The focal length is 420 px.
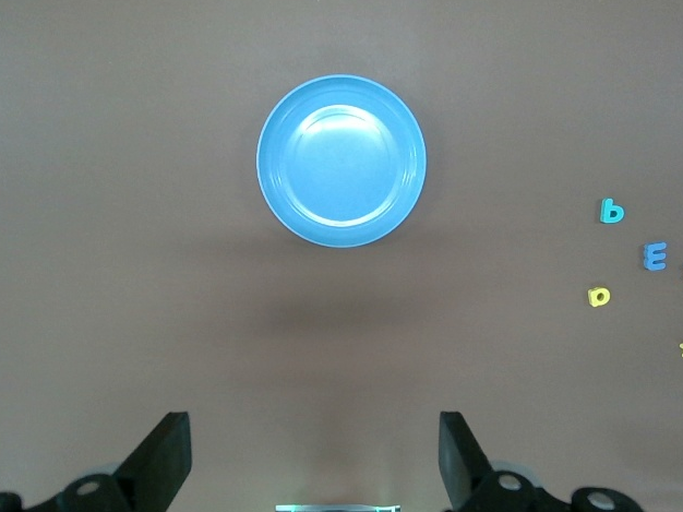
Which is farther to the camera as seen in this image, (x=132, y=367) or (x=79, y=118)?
(x=132, y=367)

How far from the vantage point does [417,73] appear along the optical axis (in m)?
0.490

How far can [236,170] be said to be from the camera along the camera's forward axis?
1.690ft

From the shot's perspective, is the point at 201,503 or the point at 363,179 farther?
the point at 201,503

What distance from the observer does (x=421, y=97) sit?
0.497m

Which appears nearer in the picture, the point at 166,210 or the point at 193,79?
the point at 193,79

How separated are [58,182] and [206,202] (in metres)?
0.182

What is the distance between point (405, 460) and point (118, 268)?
1.595 ft

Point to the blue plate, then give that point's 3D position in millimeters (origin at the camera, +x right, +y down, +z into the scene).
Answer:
(342,162), at (1, -113, 510)

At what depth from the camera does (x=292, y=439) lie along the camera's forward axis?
611mm

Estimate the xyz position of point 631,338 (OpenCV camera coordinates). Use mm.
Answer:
(402, 115, 579)

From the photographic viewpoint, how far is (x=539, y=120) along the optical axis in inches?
19.88

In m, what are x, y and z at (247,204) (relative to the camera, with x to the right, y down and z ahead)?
(-0.117, -0.064, 0.526)

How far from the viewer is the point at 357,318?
0.564 m

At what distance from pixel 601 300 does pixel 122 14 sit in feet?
2.245

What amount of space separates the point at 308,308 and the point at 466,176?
10.31 inches

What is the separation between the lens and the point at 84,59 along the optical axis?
482mm

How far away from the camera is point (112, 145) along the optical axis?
19.93 inches
